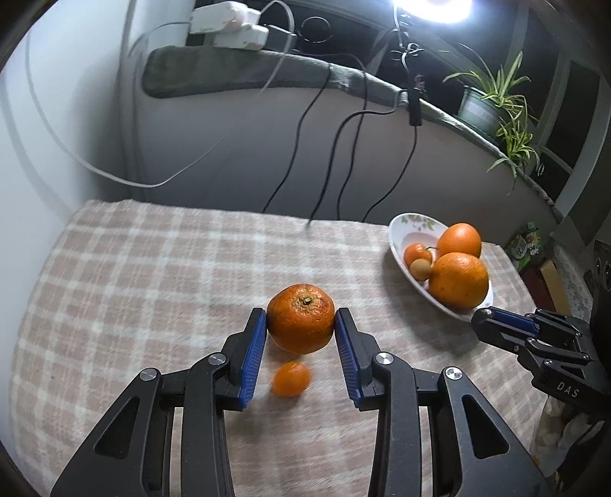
Operator: Which one is closer up, pixel (338, 82) or pixel (275, 197)?
Robot: pixel (338, 82)
Operator: Does pixel (110, 297) lie farther from the camera than pixel (320, 122)?
Robot: no
Operator: I'd like the distance from the camera to pixel (162, 316). Use mm. Just the number.
Robot: 164
Operator: how far away is pixel (452, 121) from the camera in this shot
Use mm. Just the number.
Robot: 329
Operator: Judging from the image, how far is pixel (338, 82) from pixel (110, 297), in mm? Just the number.
Robot: 383
Operator: i need the depth for pixel (120, 221)
Use mm. Just the number.
Robot: 211
